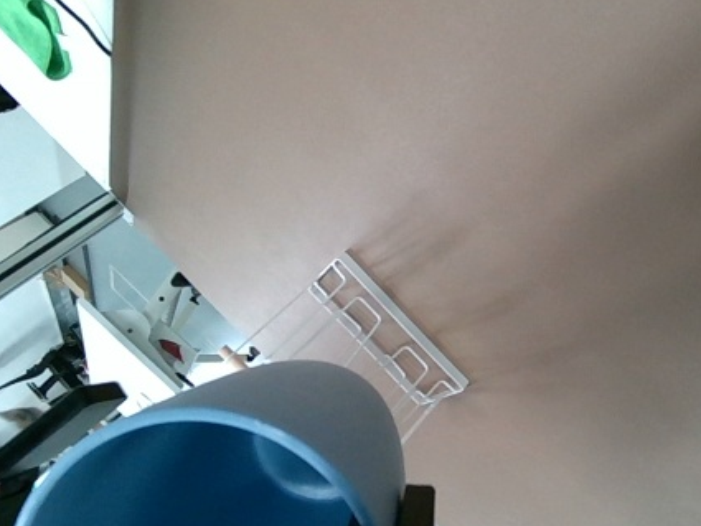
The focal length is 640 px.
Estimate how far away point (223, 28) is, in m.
0.63
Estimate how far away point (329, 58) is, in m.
0.57
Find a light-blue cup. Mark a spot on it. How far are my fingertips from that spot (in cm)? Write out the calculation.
Where the fingertips would meet: at (400, 523), depth: about 16.4 cm
Light-blue cup: at (246, 474), depth: about 20.9 cm
Ahead = object depth - fingertip depth = 20.9 - 16.4 = 4.5 cm
Right of the fingertips: about -5.4 cm
Down from the fingertips: about 0.0 cm
Straight-line distance = sqrt(ahead^2 + right^2 + down^2) = sqrt(4.5^2 + (-5.4)^2 + 0.0^2) = 7.0 cm
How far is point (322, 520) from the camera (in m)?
0.21
